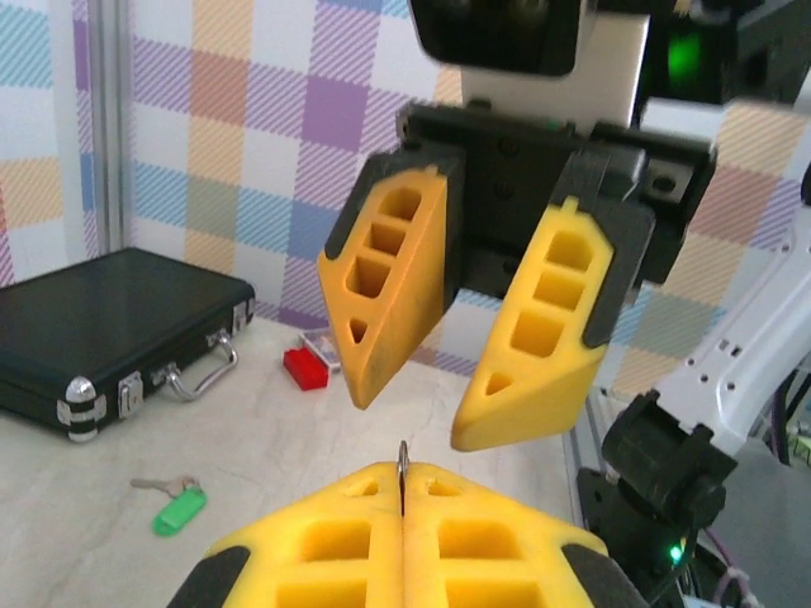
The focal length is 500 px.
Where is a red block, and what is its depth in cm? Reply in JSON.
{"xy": [308, 370], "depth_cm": 59.4}
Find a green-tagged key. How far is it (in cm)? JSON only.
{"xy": [190, 503], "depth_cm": 40.3}
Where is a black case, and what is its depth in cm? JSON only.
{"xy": [96, 332], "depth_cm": 48.7}
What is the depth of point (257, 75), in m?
0.693
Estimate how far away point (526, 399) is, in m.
0.109
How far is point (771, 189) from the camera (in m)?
0.614
